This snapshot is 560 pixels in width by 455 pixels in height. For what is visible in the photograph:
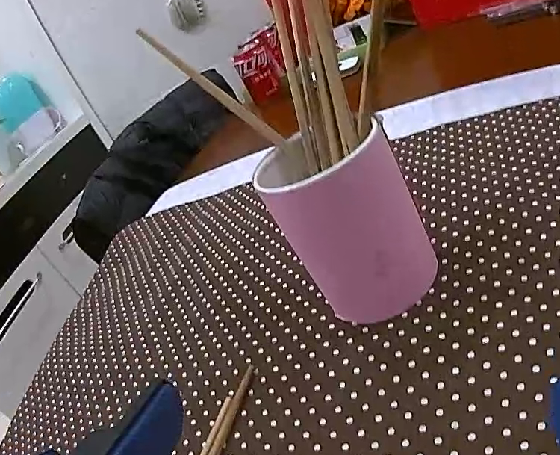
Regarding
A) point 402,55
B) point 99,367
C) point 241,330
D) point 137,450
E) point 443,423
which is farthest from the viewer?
point 402,55

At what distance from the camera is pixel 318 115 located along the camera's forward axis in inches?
11.36

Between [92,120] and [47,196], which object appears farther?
[92,120]

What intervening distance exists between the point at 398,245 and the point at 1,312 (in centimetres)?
117.5

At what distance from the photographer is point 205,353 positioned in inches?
13.80

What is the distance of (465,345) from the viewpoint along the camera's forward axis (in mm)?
234

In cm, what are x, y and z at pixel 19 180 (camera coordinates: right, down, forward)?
(-77.3, -14.3, 119.8)

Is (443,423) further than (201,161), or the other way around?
(201,161)

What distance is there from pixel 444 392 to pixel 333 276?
96mm

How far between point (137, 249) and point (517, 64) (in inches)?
21.10

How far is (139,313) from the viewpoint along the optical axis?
45.8 cm

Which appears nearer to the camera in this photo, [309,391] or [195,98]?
[309,391]

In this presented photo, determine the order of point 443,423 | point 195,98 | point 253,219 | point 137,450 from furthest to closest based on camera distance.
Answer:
1. point 195,98
2. point 253,219
3. point 443,423
4. point 137,450

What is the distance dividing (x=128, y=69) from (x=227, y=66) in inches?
13.63

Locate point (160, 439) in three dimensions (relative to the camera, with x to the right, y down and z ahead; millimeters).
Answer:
(-30, 49, 99)

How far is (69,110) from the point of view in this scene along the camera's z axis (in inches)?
56.82

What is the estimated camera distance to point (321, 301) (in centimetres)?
33.1

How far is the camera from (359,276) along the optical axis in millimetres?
268

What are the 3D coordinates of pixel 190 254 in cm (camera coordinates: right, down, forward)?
(-9.9, 2.8, 49.9)

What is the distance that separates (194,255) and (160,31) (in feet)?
3.095

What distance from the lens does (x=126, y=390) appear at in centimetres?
37.0

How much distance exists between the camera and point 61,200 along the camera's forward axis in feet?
4.313
